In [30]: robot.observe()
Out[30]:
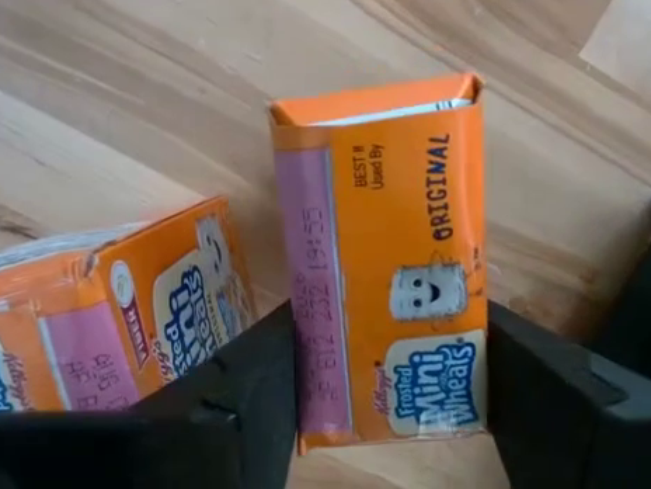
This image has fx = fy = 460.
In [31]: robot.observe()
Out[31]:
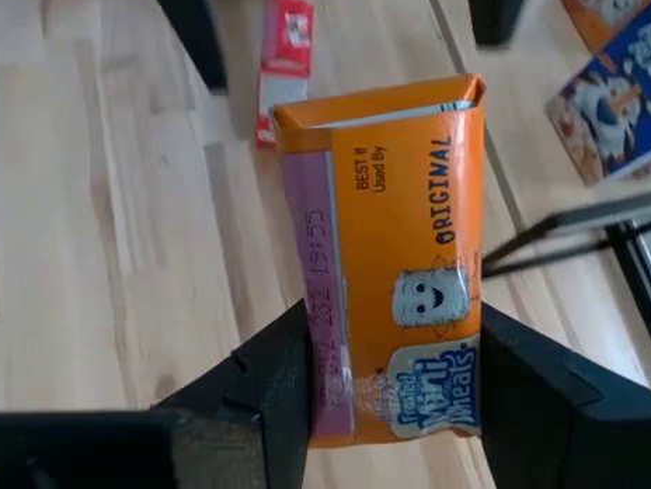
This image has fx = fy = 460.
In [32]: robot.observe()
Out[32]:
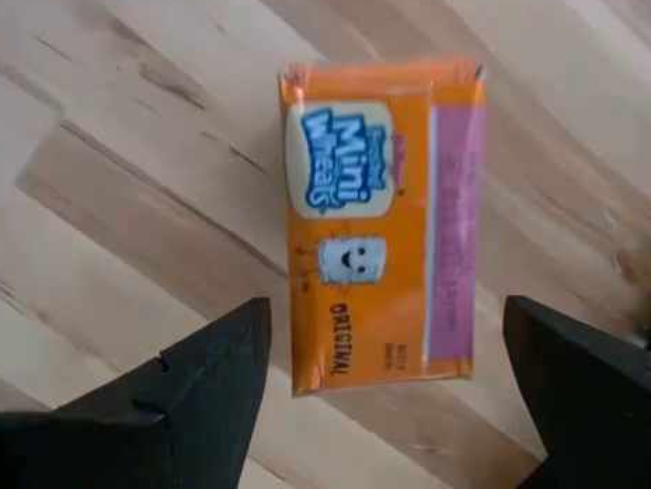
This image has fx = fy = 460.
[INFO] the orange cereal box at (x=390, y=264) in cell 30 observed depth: 8.2 cm
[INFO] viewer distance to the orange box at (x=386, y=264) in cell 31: 8.0 cm
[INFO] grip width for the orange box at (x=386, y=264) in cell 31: 3.2 cm
